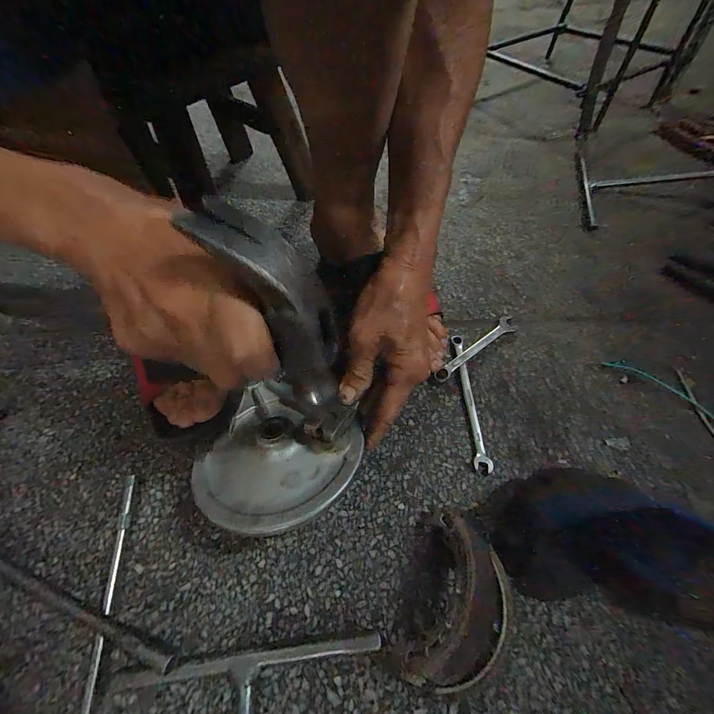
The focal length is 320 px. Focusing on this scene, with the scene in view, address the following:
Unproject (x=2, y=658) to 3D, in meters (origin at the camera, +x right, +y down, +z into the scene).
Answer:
(-0.255, 0.217, 0.231)

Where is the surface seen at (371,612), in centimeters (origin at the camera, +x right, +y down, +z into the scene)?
(1.0, 18.6, 23.3)

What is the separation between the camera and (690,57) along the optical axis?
0.445 metres

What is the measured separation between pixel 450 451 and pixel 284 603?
0.176 meters

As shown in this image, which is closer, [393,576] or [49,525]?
[393,576]

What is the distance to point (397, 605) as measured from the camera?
235 mm

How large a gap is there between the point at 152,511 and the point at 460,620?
0.260 metres

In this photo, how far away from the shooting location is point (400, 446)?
0.291 meters

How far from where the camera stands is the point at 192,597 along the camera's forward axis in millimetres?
244

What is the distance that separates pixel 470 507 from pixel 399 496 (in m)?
0.058

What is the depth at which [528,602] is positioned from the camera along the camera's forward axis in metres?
0.232

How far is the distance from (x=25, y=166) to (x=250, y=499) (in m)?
0.218

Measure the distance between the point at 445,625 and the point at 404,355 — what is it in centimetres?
19.3

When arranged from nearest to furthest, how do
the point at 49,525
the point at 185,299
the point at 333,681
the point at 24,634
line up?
the point at 185,299 → the point at 333,681 → the point at 24,634 → the point at 49,525

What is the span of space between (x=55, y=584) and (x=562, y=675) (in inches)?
14.86

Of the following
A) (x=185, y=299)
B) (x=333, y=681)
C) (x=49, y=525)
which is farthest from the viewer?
(x=49, y=525)

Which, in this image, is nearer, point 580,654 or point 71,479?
point 580,654

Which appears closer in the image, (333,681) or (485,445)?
(333,681)

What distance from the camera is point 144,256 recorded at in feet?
0.506

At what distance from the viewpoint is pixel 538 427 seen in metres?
0.295

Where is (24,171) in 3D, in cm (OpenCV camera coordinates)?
(-16.2, -9.1, 15.7)

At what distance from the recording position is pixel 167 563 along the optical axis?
25.6cm

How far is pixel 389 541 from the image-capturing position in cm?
25.4
